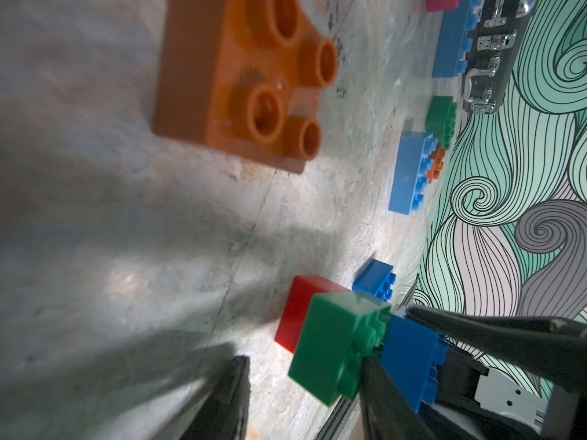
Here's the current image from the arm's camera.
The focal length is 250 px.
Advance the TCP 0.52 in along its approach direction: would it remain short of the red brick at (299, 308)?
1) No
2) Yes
2) Yes
